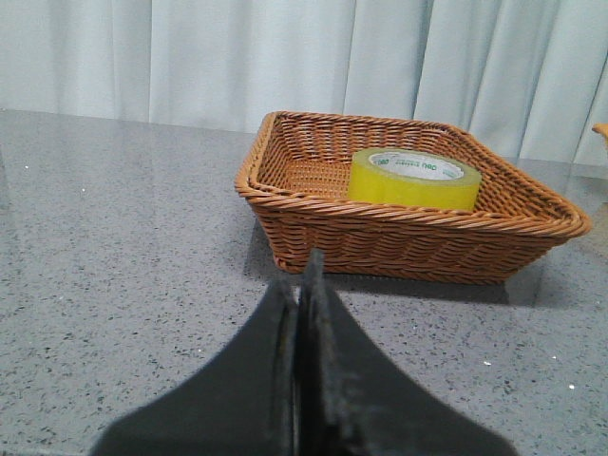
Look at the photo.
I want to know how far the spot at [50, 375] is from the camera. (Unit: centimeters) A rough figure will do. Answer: The spot at [50, 375] sits about 23 centimeters away.
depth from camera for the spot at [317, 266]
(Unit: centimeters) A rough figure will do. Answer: Approximately 11 centimeters.
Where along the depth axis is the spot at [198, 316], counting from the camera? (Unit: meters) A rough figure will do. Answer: About 0.28 meters.
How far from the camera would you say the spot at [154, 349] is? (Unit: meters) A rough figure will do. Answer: Its depth is about 0.25 meters.
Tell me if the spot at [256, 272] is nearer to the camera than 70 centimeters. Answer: yes
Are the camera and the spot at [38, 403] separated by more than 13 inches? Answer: no
